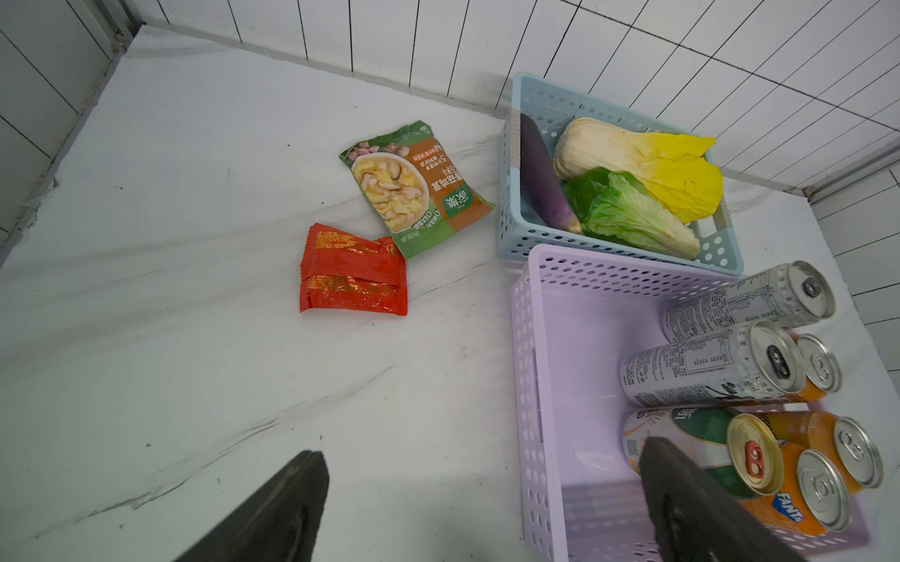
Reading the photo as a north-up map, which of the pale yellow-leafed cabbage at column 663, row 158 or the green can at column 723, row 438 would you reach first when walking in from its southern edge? The green can.
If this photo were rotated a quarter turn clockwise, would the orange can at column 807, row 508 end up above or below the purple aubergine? Below.
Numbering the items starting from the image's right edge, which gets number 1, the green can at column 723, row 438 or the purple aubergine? The green can.
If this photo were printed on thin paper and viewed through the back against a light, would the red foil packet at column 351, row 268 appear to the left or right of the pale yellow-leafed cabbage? Right.
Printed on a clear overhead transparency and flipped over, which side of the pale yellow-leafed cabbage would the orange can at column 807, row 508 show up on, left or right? Left.
